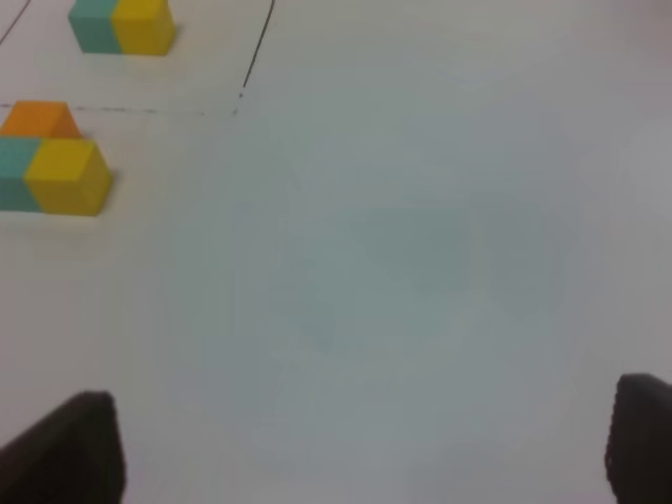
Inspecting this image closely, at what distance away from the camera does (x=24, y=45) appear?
556 mm

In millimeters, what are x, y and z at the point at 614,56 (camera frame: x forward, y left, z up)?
(516, -227, 161)

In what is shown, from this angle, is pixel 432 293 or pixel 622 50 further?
pixel 622 50

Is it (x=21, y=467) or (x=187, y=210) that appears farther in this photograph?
(x=187, y=210)

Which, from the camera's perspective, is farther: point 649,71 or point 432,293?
point 649,71

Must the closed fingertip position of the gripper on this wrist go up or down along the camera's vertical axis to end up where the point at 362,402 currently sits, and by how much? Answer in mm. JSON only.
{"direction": "down", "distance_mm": 48}

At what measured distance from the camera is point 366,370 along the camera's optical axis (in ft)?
1.15

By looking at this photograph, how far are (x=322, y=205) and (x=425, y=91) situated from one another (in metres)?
0.14

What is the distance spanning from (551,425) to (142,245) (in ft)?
0.88

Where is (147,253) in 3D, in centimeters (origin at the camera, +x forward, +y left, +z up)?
(40.7, 11.9, 0.2)

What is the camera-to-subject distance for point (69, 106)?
502 millimetres

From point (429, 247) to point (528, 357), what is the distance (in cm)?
9.2

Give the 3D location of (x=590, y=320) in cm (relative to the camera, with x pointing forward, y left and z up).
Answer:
(36.4, -14.7, -3.7)

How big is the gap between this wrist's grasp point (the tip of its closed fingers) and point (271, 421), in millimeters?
224

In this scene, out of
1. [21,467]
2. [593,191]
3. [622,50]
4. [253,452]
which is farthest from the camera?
[622,50]

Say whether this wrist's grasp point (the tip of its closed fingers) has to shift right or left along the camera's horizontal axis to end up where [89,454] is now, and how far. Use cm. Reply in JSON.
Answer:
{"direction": "left", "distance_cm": 4.6}

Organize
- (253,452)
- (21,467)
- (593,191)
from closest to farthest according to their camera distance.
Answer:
(21,467) < (253,452) < (593,191)

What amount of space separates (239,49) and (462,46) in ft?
0.61

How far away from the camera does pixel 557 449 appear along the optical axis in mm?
319

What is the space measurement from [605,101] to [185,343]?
0.35m

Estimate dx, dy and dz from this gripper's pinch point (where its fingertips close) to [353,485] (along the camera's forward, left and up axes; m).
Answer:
(0.192, -0.005, -0.082)

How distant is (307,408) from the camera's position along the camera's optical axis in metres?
0.34

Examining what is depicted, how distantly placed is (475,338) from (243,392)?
133 millimetres

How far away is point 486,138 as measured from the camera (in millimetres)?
462

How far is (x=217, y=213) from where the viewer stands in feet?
1.40

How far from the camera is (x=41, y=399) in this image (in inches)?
13.65

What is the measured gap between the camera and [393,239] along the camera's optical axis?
40.6 centimetres
